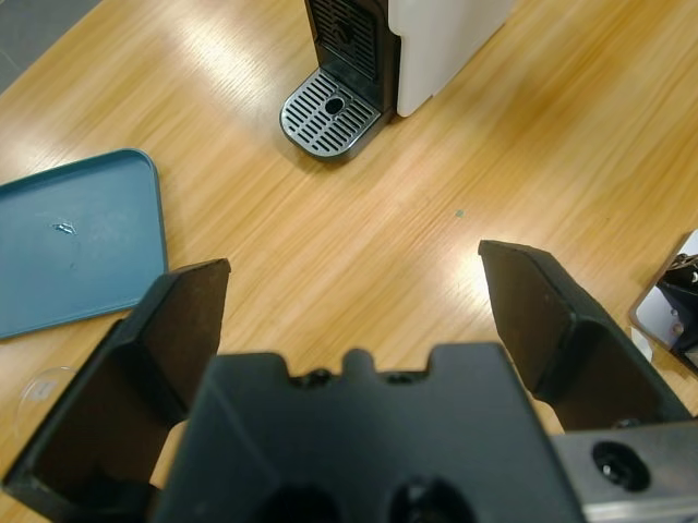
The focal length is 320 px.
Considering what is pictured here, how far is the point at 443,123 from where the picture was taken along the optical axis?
1.080 feet

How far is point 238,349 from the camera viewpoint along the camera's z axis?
11.85 inches

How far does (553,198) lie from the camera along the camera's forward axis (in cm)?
30.6

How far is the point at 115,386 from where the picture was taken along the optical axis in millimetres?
70

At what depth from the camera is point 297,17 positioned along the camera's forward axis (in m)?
0.367

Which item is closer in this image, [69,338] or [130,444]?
[130,444]

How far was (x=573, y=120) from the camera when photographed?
1.049ft

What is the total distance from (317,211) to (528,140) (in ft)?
0.721

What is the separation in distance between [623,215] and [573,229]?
49 millimetres

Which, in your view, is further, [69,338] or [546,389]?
[69,338]

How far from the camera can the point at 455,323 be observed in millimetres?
292

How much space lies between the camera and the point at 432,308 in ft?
0.969

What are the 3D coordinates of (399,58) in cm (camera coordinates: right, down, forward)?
(3.5, -17.8, 25.6)

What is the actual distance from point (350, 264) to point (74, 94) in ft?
1.280

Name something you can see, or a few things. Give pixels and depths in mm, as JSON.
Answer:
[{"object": "drip tray", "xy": [332, 112], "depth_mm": 312}]

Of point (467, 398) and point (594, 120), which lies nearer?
point (467, 398)

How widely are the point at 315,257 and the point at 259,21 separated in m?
0.292

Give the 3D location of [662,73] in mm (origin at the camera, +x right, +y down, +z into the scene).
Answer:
(319, -218, 322)
